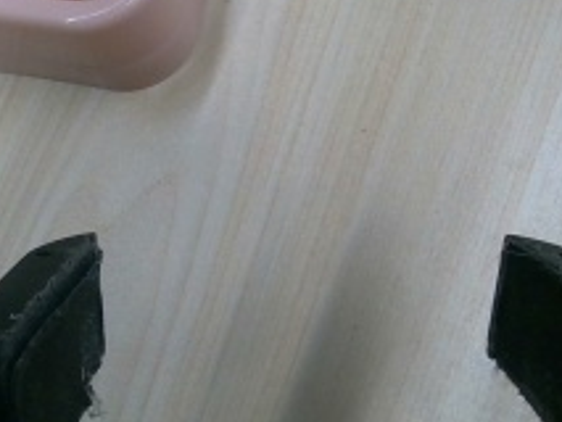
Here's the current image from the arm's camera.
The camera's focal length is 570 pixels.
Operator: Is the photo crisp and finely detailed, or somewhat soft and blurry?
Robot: The photo is somewhat soft and blurry.
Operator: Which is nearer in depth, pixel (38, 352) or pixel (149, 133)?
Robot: pixel (38, 352)
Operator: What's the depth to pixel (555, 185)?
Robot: 6.0 in
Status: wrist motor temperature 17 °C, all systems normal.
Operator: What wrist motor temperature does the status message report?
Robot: The status message reports a wrist motor temperature of 17 °C.
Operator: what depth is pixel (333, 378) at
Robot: 5.7 in
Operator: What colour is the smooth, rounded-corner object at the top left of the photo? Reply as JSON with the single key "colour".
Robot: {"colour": "pink"}
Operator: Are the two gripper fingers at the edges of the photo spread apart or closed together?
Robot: The gripper fingers are spread apart.
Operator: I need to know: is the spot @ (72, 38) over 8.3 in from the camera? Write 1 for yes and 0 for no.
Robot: 0
